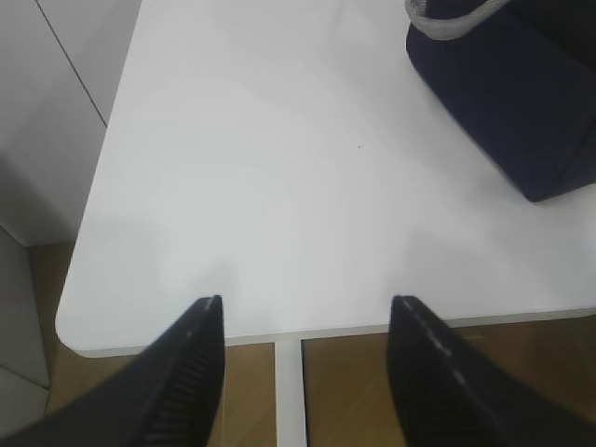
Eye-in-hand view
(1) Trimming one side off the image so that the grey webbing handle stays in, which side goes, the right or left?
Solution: left
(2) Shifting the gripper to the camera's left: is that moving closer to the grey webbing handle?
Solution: no
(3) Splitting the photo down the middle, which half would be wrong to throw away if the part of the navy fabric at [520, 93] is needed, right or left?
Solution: right
